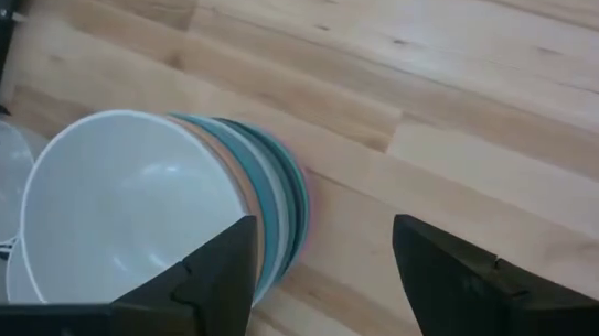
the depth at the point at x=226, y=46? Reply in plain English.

The distance between the lens and the point at x=226, y=46 is 39.5 centimetres.

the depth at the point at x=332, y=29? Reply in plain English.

The distance between the lens and the point at x=332, y=29 is 35.8 centimetres.

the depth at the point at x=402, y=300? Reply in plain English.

The distance between the lens and the point at x=402, y=300 is 34.6 centimetres.

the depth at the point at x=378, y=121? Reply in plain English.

The distance between the lens and the point at x=378, y=121 is 34.8 centimetres.

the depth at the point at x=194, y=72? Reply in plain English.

The distance between the lens and the point at x=194, y=72 is 40.9 centimetres.

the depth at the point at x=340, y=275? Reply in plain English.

The distance between the lens and the point at x=340, y=275 is 36.4 centimetres.

